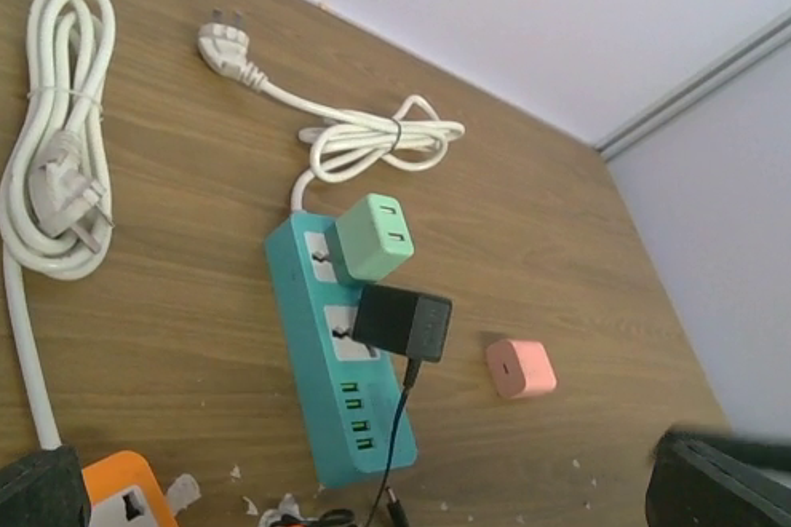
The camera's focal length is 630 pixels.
Based on the image, is the green adapter less than 3 inches across?
Answer: yes
Based on the image, is the plug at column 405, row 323 less than 3 inches across?
Answer: yes
Looking at the picture, is the green adapter down or up from the teal power strip? Just say which.
Answer: up
In the frame, which way do you look from the green adapter to find the plug: down or up?
Answer: down
